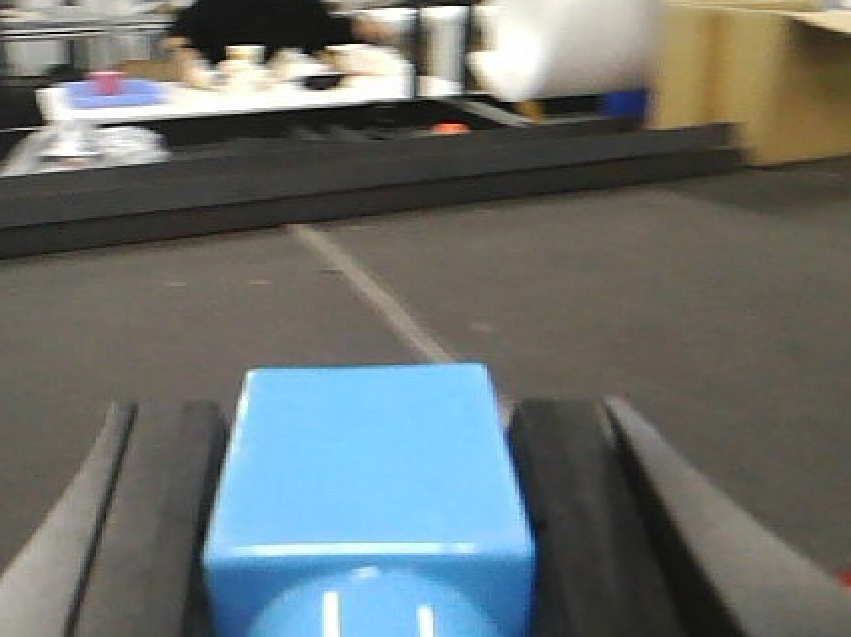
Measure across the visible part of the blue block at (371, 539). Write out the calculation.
True size ~ 2.8 cm
Opposite edges: (207, 539), (533, 539)
Size in pixels = 533 - 207 = 326 px
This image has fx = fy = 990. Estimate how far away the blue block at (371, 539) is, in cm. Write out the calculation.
Depth = focal length * true size / size in pixels = 990 * 2.8 / 326 = 8.5 cm
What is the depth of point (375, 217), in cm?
134.8
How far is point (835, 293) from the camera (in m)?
1.063
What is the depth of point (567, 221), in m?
1.304
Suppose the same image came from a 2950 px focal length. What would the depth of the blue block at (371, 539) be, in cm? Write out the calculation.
Depth = focal length * true size / size in pixels = 2950 * 2.8 / 326 = 25.3 cm
